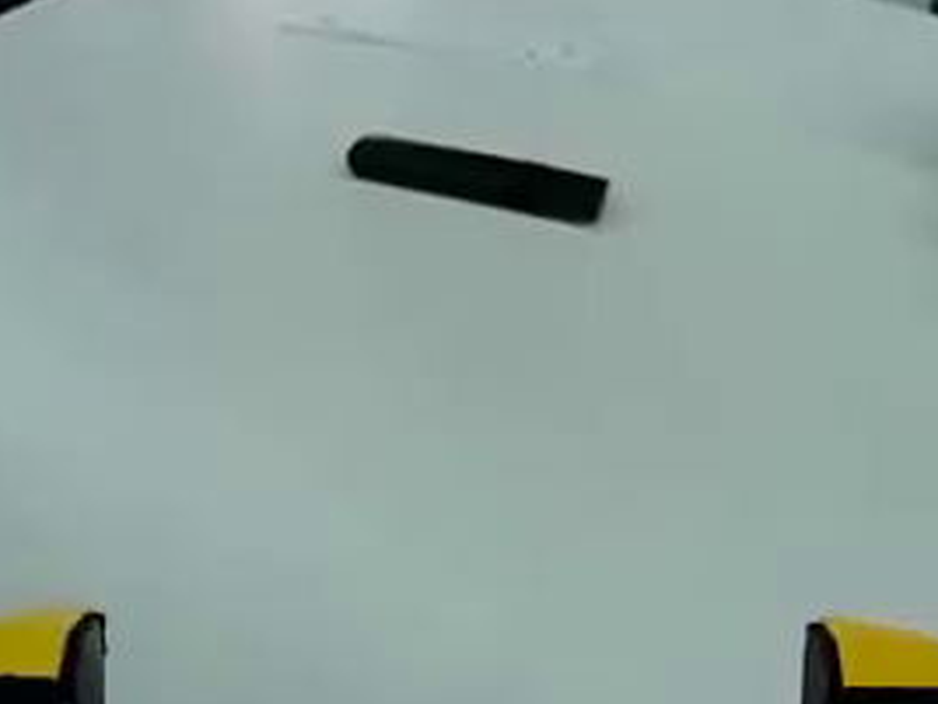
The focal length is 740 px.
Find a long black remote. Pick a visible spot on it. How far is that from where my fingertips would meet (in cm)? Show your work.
Where the fingertips would meet: at (505, 569), depth: about 12.8 cm
Long black remote: at (505, 183), depth: about 40.9 cm
Forward = object depth - fingertip depth = 40.9 - 12.8 = 28.1 cm
Right of the fingertips: about 2.3 cm
Down from the fingertips: about -10.2 cm
Total distance = sqrt(forward^2 + right^2 + down^2) = sqrt(28.1^2 + 2.3^2 + (-10.2)^2) = 30.0 cm
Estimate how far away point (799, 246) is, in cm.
37.4
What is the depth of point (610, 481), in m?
0.25
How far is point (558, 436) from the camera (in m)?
0.27
